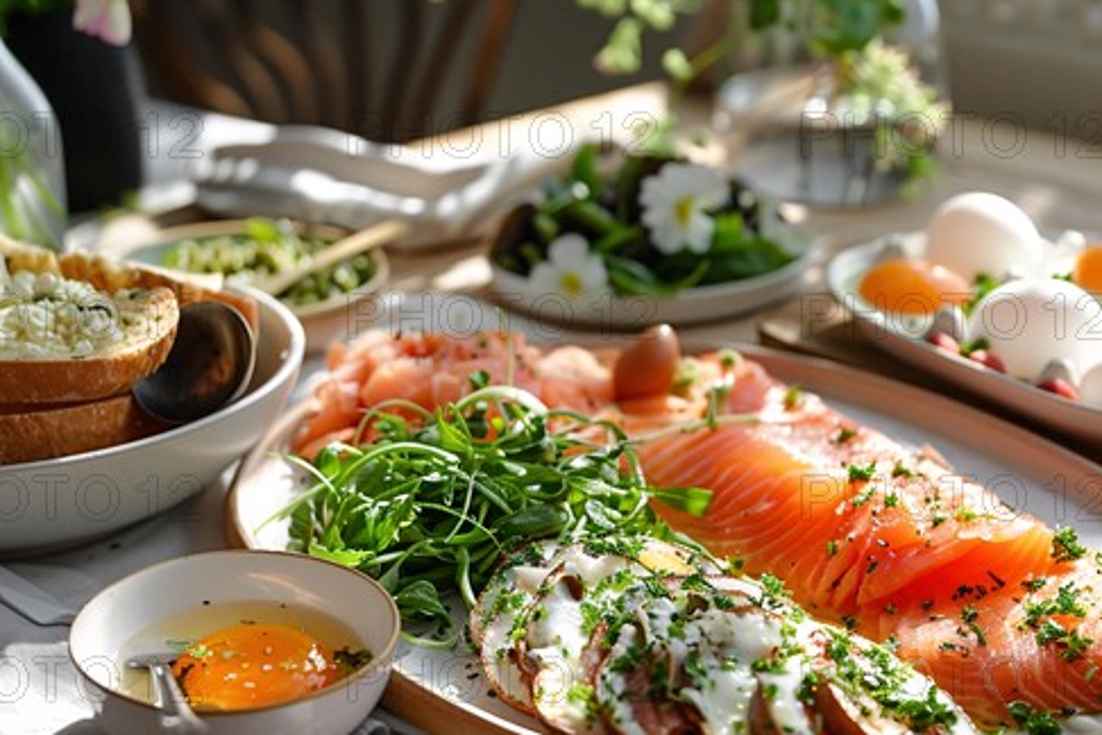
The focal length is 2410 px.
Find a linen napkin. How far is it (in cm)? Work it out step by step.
Pixel: (377, 182)
Edge pixels: (196, 182), (572, 150)
Size in the image = √((572 - 196)² + (182 - 150)²) = 377 px
Actual size ≈ 21.6 cm
Distance from the camera = focal length × actual size / size in the image = 2410 × 21.6 / 377 = 138.1 cm
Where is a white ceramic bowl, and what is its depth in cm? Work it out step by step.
Pixel: (236, 727)
Edge pixels: (78, 668), (393, 647)
Size in the image = √((393 - 78)² + (668 - 647)²) = 316 px
Actual size ≈ 11.6 cm
Distance from the camera = focal length × actual size / size in the image = 2410 × 11.6 / 316 = 88.5 cm
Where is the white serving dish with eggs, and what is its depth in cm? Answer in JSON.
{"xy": [1057, 330], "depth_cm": 109.8}
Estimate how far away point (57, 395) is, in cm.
97.9
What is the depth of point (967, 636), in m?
0.91
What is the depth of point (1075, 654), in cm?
89.1
